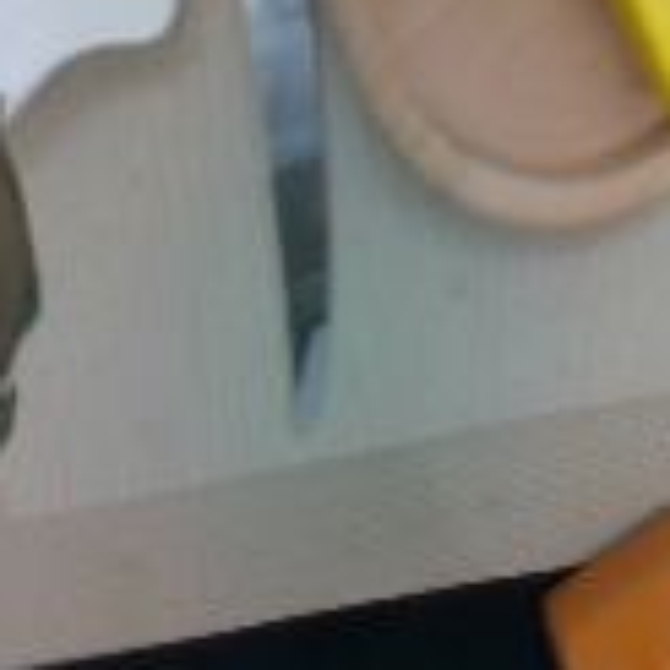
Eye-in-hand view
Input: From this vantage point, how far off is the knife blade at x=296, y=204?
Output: 184 millimetres
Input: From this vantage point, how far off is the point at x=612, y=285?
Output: 191 millimetres
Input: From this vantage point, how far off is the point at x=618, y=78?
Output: 164 millimetres
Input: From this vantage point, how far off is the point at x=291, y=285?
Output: 192 millimetres
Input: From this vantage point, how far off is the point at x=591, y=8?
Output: 159 millimetres
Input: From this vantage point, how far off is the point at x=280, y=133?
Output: 177 millimetres
